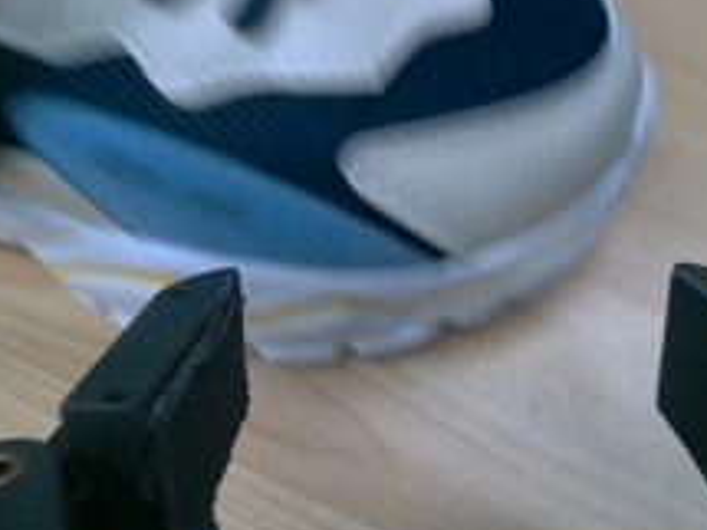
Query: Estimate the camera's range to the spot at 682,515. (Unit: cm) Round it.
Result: The depth is 13 cm.
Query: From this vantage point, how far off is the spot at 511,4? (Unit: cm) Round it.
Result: 13 cm, roughly.
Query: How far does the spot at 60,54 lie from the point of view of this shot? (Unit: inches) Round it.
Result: Somewhere near 4 in.
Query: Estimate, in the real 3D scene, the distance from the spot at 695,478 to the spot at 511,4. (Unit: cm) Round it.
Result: My estimate is 10 cm.
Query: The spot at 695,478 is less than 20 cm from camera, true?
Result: Yep.
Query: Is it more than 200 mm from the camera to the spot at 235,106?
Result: Nope.
